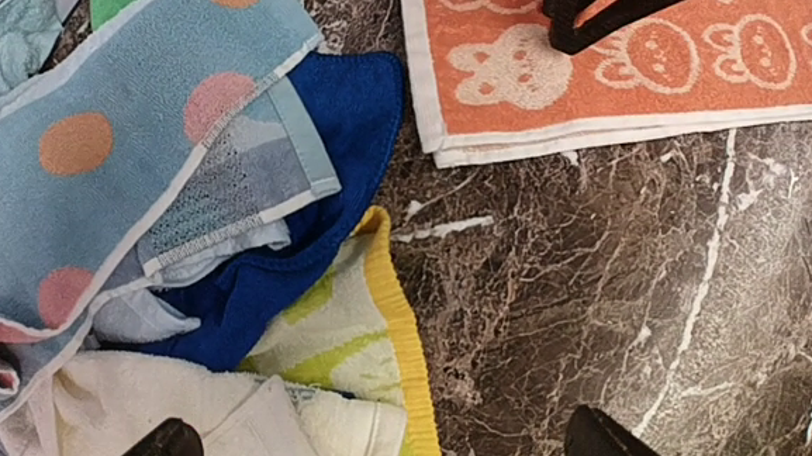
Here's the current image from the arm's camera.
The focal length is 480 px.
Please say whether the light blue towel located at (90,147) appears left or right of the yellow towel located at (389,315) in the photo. left
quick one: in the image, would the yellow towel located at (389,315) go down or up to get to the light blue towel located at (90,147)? up
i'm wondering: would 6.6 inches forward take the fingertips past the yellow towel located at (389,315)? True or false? true
